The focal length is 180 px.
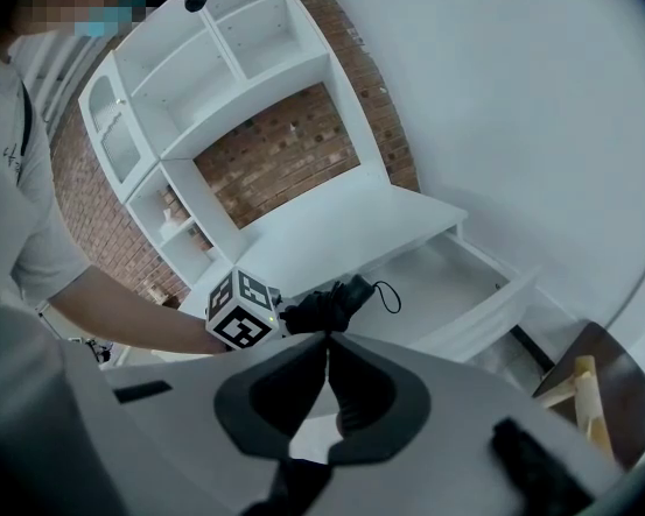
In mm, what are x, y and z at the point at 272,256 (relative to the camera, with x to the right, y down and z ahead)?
(-164, -3, 563)

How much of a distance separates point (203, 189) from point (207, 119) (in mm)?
325

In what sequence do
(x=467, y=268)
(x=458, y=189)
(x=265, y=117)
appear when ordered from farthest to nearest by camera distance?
(x=265, y=117), (x=458, y=189), (x=467, y=268)

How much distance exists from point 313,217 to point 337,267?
365mm

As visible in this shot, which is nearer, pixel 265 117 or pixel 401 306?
pixel 401 306

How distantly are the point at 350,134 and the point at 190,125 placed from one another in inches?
29.23

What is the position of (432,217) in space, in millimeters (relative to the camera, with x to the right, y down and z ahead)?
(229, -83, 325)

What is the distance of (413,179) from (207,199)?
1083mm

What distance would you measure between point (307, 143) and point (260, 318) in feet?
2.760

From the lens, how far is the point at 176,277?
1.039m

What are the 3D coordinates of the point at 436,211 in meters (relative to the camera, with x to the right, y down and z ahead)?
(0.249, -0.099, 0.333)

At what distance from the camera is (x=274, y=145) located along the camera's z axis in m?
0.740

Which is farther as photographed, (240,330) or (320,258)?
(320,258)

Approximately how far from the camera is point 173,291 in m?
1.089

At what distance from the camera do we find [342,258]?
0.371 metres

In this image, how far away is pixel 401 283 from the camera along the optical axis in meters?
0.402

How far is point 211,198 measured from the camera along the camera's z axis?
708mm

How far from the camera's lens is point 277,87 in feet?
1.511

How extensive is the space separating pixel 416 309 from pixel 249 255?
0.618 m

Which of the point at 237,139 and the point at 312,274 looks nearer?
the point at 312,274

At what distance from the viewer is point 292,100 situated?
2.094ft

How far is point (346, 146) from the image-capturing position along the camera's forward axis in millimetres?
775

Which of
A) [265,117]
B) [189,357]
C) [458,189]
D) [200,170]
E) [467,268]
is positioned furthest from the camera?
[200,170]
